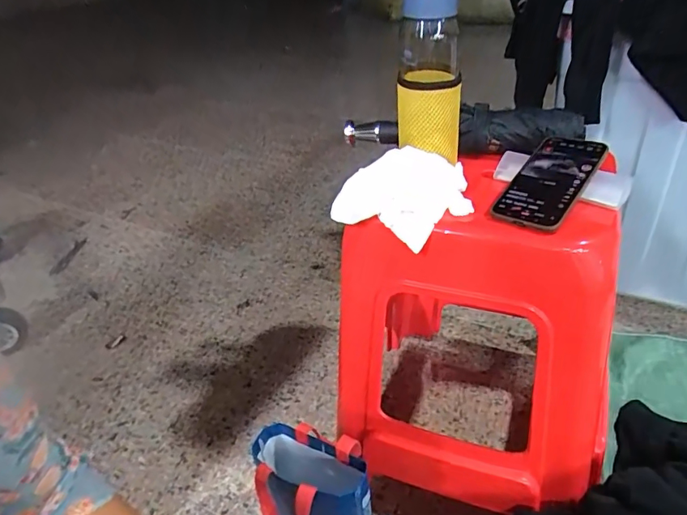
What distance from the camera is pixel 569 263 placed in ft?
1.507

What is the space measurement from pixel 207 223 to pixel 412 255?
1.092 metres

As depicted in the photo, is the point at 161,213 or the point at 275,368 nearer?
the point at 275,368

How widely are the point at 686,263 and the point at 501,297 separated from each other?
713 mm

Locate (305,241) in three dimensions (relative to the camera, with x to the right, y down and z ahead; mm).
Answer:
(-106, -46, 1408)

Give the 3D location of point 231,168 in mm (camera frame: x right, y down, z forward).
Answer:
(-406, -328, 1803)

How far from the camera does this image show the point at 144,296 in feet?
4.118

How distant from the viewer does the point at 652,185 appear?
2.916 feet

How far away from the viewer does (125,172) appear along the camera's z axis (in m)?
1.781

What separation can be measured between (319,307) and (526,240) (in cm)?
75.1

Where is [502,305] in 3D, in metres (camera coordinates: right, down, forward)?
(0.174, 0.053, 0.511)

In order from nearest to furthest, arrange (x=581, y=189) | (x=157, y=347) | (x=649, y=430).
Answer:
1. (x=581, y=189)
2. (x=649, y=430)
3. (x=157, y=347)

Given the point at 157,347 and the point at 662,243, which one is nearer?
the point at 662,243

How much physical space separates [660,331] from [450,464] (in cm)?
63.8

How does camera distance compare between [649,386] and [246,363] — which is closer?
[649,386]

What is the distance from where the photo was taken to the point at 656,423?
707 mm

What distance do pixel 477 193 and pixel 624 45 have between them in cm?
40.9

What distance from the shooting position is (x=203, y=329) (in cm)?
113.5

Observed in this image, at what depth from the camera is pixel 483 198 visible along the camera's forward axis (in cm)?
53.4

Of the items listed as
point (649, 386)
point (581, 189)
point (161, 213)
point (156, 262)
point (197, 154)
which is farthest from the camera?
point (197, 154)

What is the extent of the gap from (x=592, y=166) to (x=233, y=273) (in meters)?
0.992

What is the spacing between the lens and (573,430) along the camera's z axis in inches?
21.69

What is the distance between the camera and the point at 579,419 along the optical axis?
54.4 cm
